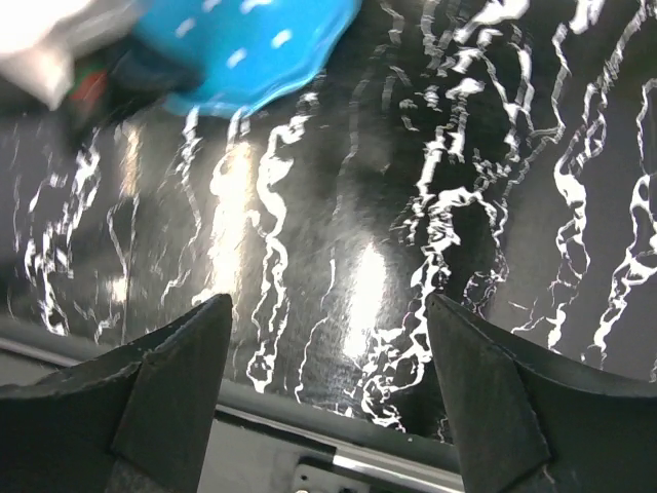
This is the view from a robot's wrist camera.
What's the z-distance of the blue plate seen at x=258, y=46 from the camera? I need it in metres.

I'd say 0.289 metres.

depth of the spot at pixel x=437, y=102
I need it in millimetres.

286 millimetres from the camera.

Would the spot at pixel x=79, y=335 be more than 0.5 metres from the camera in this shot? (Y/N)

N

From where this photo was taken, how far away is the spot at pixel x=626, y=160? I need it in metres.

I'd estimate 0.276 metres.

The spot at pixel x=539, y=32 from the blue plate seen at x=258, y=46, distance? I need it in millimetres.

194 millimetres or so.

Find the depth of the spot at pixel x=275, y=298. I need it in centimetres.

About 34.3 centimetres.

